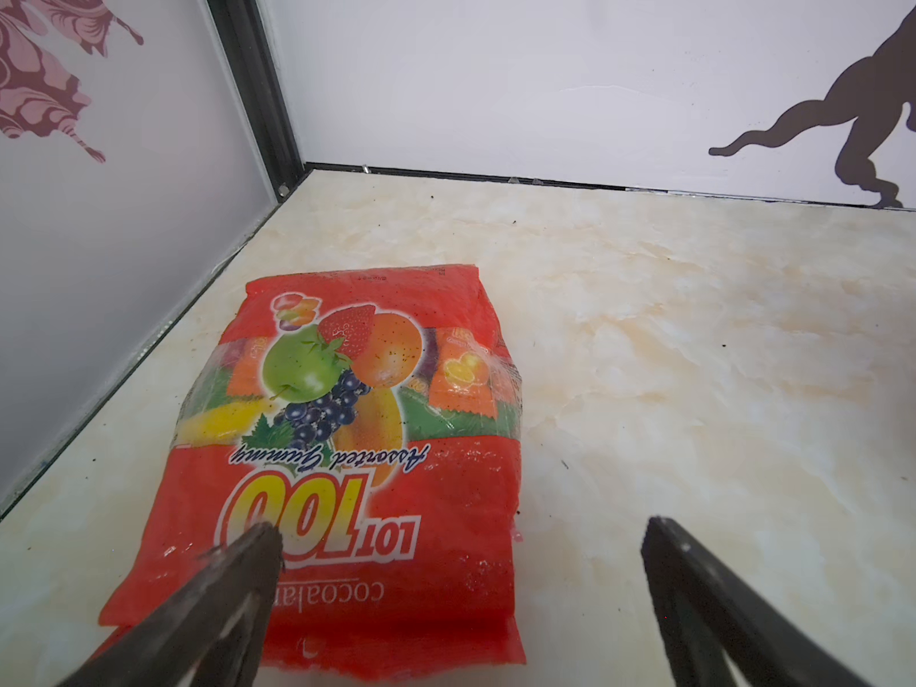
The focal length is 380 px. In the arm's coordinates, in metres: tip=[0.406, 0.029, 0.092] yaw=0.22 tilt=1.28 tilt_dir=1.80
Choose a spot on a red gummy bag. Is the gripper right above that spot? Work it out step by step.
Red gummy bag: at (373, 417)
Spot straight below the gripper: (458, 600)
Error right in the picture ≈ -0.035 m
Error up in the picture ≈ 0.060 m
Picture right, in the arm's axes = (cos(yaw), sin(yaw)) = (cos(0.22), sin(0.22)) = (0.976, 0.218)
Picture up, in the arm's axes = (-sin(yaw), cos(yaw)) = (-0.218, 0.976)
Move = error right · picture right + error up · picture up = -0.035 · (0.976, 0.218) + 0.060 · (-0.218, 0.976) = (-0.047, 0.051) m
New position = tip + move = (0.406, 0.029) + (-0.047, 0.051) = (0.359, 0.080) m
Distance to move = √((-0.047)² + 0.051²) = 0.069 m
Lined up (within 0.02 m)? 0.069 ≥ 0.02, so no
